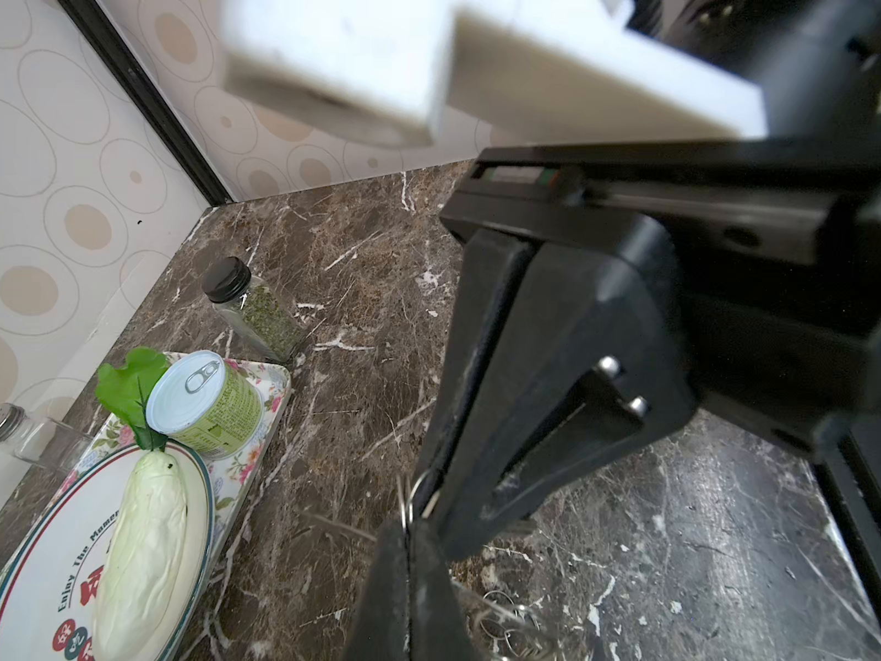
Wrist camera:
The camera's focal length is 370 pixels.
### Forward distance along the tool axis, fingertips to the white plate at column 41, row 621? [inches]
4.0 inches.

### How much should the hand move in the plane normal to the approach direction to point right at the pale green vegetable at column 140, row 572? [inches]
Left by 7.3 inches / down by 6.6 inches.

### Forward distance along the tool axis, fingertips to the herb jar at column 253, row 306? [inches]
10.0 inches.

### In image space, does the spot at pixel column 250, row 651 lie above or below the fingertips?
Below.

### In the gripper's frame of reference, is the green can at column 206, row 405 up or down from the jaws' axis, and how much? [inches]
Down by 4.0 inches.

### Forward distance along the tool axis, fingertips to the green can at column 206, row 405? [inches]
7.2 inches.

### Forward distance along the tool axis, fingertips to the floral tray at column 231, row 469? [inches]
7.2 inches.

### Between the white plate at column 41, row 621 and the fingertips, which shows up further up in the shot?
The fingertips.

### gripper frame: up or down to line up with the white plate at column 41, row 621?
Down.

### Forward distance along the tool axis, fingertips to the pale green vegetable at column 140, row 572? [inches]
3.7 inches.

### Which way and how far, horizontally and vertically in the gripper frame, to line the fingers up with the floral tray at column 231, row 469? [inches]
Left by 6.2 inches / down by 6.6 inches.

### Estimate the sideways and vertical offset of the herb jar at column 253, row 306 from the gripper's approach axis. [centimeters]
Left by 14.1 centimeters / down by 4.9 centimeters.

